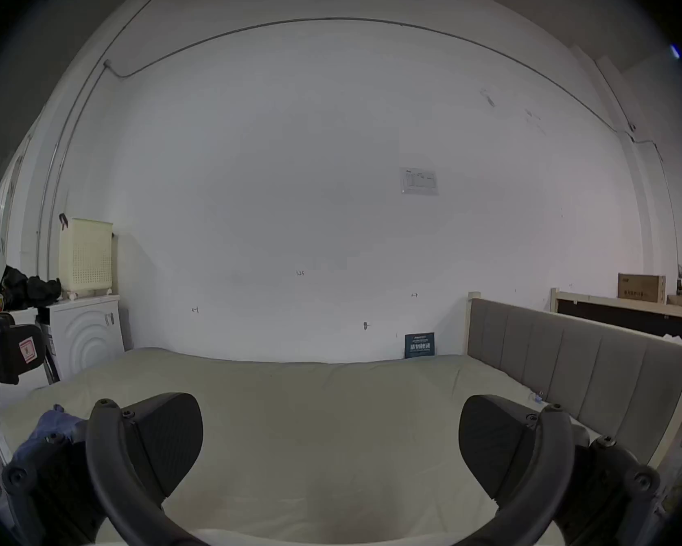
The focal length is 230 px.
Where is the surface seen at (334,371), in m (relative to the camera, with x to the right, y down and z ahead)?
(-0.029, 0.454, 1.008)

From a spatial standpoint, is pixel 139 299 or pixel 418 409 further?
pixel 139 299

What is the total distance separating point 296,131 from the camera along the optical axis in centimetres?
117.4

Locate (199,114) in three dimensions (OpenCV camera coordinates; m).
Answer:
(-0.946, -1.094, 1.136)

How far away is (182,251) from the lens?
1145 mm

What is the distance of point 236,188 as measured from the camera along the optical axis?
1159 mm

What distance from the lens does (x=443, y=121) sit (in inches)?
48.02

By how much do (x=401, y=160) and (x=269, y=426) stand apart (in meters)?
1.388

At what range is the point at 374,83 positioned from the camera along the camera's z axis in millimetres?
1198

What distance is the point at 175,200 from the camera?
114.0cm

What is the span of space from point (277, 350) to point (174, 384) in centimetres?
56.3

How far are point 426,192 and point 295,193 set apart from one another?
72.7 centimetres

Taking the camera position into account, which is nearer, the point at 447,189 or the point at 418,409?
the point at 418,409

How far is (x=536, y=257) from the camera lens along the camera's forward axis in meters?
1.240

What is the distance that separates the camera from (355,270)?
1.189m

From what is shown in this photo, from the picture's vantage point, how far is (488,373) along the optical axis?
78.1 centimetres

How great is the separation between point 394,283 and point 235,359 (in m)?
0.971

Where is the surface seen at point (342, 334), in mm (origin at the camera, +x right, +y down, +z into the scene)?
(8, 321, 1180)

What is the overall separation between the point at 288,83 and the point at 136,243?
57.25 inches

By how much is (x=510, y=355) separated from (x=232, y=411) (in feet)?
3.483

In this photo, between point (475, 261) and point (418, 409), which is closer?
point (418, 409)
